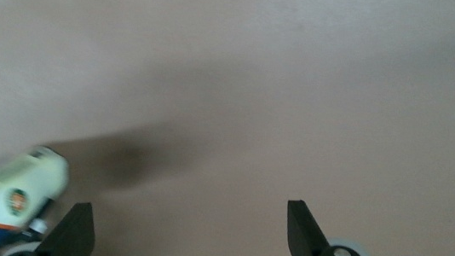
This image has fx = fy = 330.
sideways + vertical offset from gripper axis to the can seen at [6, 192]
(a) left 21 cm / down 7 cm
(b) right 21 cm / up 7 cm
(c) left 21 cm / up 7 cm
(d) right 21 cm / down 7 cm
a

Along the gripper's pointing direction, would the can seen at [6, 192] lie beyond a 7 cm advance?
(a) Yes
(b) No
a

